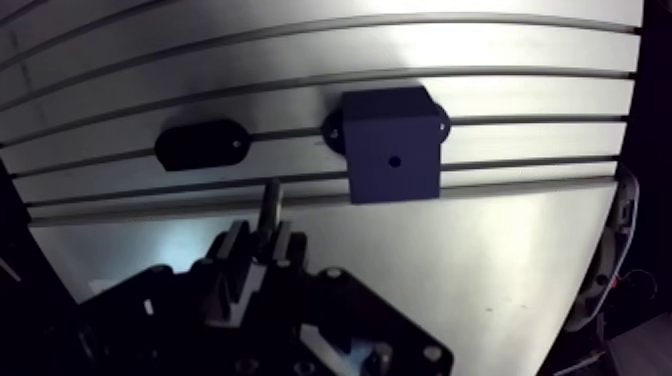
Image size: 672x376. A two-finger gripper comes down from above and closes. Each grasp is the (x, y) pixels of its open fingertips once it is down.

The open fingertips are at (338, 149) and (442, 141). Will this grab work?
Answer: Yes

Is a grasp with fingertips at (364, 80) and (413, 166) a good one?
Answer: No

